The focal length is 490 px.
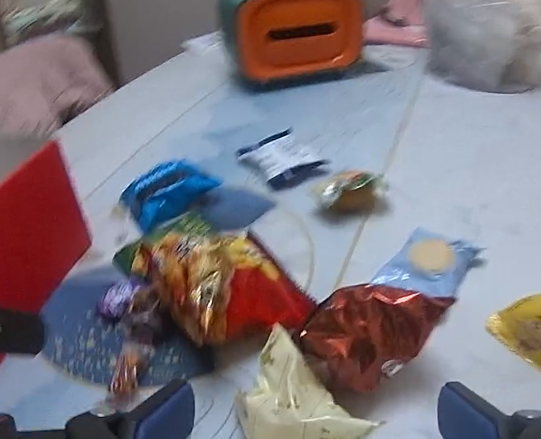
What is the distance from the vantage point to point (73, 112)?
1142mm

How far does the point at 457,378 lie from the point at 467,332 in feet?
0.132

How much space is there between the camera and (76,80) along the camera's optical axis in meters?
1.149

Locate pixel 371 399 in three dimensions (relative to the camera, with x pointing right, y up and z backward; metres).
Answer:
(0.059, -0.107, -0.276)

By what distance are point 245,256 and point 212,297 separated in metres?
0.038

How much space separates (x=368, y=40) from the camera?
0.859 m

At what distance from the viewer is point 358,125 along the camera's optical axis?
0.578 metres

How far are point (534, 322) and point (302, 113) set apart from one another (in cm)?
41.8

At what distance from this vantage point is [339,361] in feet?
0.788

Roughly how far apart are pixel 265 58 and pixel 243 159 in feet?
0.711

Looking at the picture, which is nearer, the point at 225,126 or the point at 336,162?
the point at 336,162

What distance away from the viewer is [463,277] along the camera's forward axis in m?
0.345

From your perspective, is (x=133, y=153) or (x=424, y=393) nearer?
(x=424, y=393)

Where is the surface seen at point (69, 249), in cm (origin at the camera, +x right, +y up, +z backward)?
(-17.5, -2.3, -40.5)

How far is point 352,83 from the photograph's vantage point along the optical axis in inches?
27.19

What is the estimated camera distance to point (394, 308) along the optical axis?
255 mm

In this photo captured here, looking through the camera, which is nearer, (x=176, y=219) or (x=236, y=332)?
(x=236, y=332)
